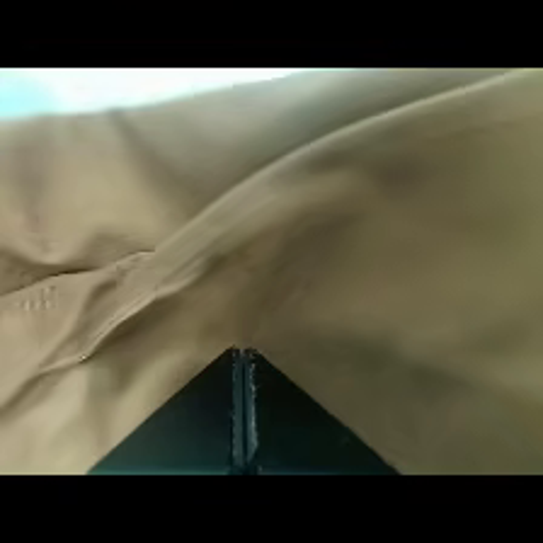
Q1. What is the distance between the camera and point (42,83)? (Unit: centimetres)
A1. 18 centimetres

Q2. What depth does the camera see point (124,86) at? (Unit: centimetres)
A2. 20 centimetres

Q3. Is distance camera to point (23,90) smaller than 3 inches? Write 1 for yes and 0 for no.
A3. 0

